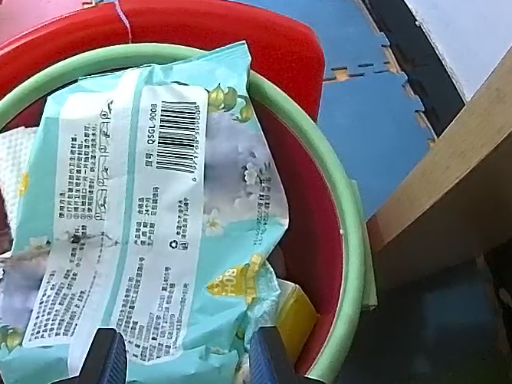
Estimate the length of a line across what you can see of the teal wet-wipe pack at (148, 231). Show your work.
True size ≈ 12.8 cm
Edges: (16, 212), (272, 249)
Apparent size = √((272 − 16)² + (249 − 212)²) = 259 px
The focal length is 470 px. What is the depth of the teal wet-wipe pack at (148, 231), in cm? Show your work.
Depth = focal length × true size / apparent size = 470 × 12.8 / 259 = 23.2 cm
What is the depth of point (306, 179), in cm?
26.5
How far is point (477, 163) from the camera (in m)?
0.19
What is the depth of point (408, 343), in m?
0.69
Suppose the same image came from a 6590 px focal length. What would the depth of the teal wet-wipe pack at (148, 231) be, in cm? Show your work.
Depth = focal length × true size / apparent size = 6590 × 12.8 / 259 = 325.7 cm
